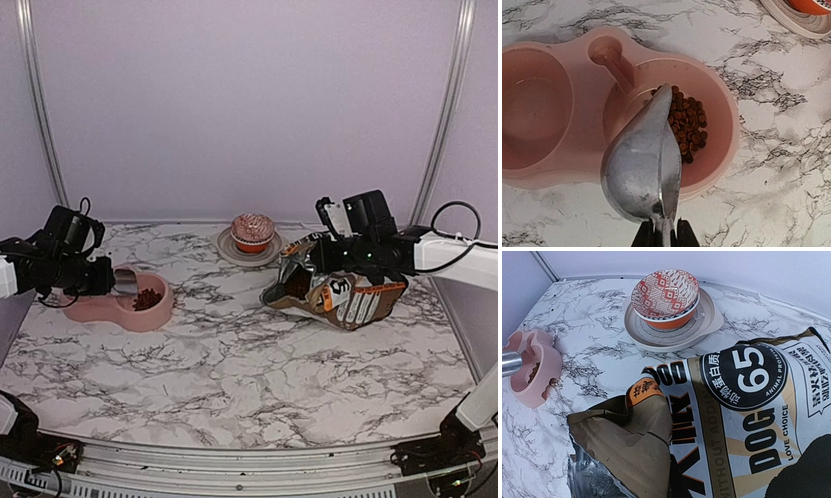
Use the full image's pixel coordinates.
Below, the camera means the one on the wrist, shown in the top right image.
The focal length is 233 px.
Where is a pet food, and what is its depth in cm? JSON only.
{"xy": [688, 122], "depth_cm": 24.6}
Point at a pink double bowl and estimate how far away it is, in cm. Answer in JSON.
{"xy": [521, 167], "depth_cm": 18.0}
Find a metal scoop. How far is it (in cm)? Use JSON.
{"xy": [642, 167], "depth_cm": 9.8}
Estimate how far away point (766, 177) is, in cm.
26.3
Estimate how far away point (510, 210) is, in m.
0.204
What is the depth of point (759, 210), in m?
0.250
